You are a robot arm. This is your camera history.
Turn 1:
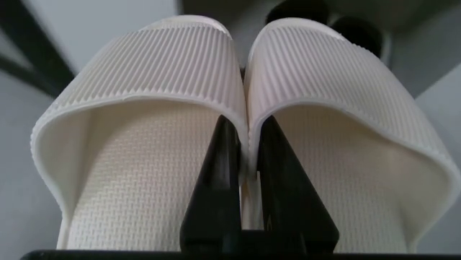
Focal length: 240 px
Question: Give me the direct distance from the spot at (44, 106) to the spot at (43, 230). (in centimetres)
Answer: ~41 cm

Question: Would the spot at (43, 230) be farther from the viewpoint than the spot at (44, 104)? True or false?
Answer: false

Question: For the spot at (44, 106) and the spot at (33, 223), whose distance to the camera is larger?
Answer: the spot at (44, 106)

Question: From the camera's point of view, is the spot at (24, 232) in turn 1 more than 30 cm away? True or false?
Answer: true

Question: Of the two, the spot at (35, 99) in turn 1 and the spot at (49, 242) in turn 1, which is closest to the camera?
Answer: the spot at (49, 242) in turn 1

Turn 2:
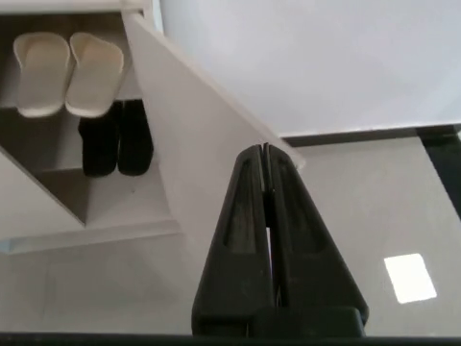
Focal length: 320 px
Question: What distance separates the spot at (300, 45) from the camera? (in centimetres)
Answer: ~83 cm

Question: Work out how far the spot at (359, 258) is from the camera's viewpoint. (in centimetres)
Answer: ~113 cm

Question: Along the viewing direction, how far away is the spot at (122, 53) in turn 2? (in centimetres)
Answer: ~60 cm

